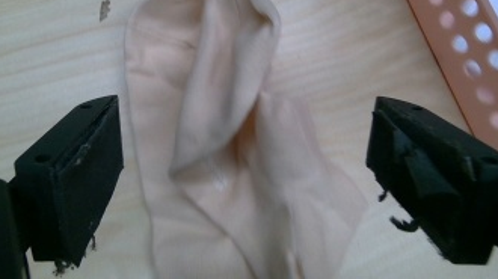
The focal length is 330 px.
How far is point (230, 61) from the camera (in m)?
0.189
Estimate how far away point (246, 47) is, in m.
0.188
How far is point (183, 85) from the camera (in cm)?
19.1
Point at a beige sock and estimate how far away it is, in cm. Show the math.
Pixel: (255, 207)
Endpoints: (136, 150), (312, 122)
Size in the image = sqrt((312 - 136)^2 + (150 - 122)^2) = 178 px
Physical size: about 10.1 cm
Depth = focal length * physical size / size in the image = 330 * 10.1 / 178 = 18.7 cm
